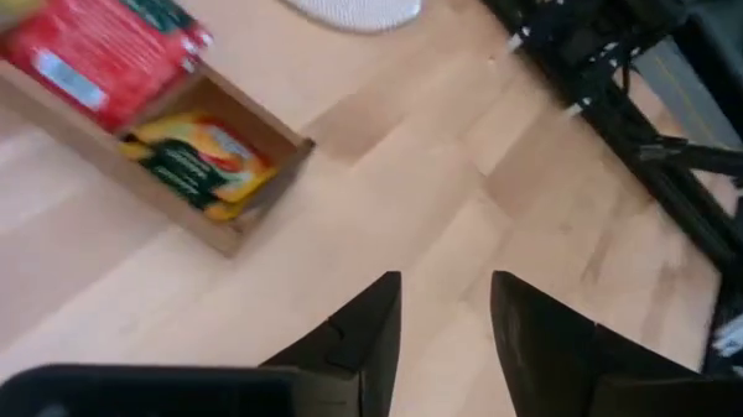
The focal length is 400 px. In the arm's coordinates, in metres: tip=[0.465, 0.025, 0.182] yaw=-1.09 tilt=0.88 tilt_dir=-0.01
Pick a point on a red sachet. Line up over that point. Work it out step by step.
Red sachet: pixel (107, 51)
Where the gripper would land: (275, 347)
Gap right in the image ≈ -0.121 m
Gap up in the image ≈ 0.143 m
Image right, in the arm's axes = (cos(yaw), sin(yaw)) = (cos(-1.09), sin(-1.09)) = (0.462, -0.887)
Image up, in the arm's axes = (-sin(yaw), cos(yaw)) = (0.887, 0.462)
Move = gap right × image right + gap up × image up = -0.121 × (0.462, -0.887) + 0.143 × (0.887, 0.462) = (0.071, 0.173) m
Target = tip + move = (0.465, 0.025) + (0.071, 0.173) = (0.536, 0.198) m
Distance to move = √(0.071² + 0.173²) = 0.187 m
Lined up before the move (within 0.02 m)? 0.187 ≥ 0.02, so no
